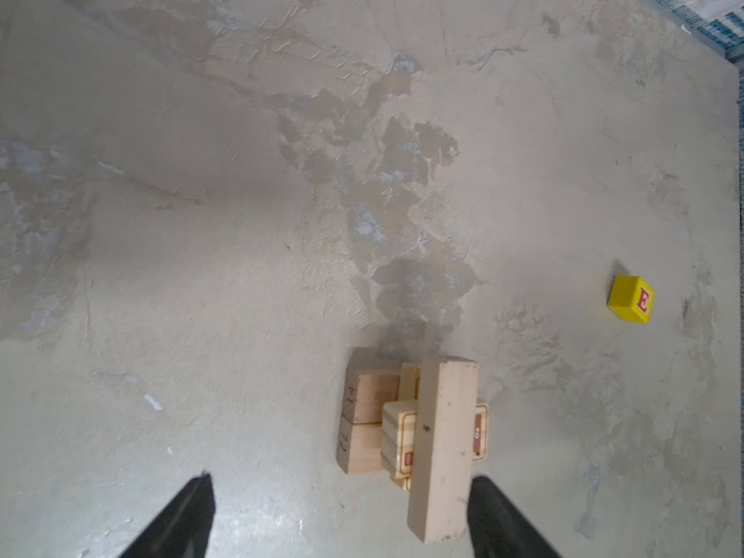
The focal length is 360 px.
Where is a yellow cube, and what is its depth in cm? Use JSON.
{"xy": [630, 302], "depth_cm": 30.9}
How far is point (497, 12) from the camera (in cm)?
27.3
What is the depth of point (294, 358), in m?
0.196
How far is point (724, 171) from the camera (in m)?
0.442
